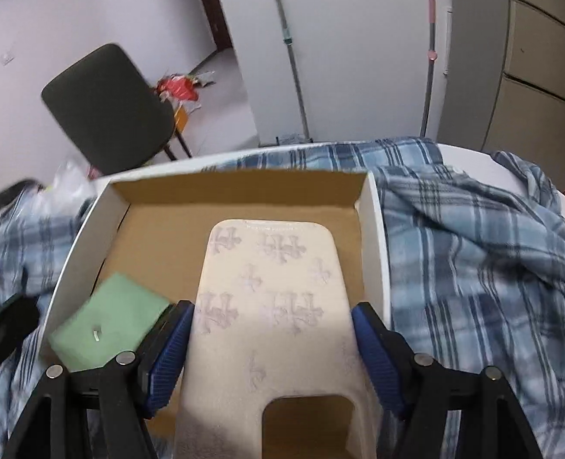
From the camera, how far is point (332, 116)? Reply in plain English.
The distance from the camera to point (332, 116) is 46.8 inches.
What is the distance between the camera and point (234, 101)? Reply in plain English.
Point (234, 101) has a depth from the camera of 79.0 inches.
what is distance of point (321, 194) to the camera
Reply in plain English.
Seen from the camera, point (321, 194) lies at a depth of 8.0 inches.
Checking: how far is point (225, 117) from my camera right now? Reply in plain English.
The range from the camera to point (225, 117) is 73.6 inches.
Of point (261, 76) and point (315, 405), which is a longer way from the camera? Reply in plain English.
Of the two, point (261, 76) and point (315, 405), the farther is point (261, 76).
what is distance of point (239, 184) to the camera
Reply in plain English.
The distance between the lens and point (239, 184) is 8.2 inches.
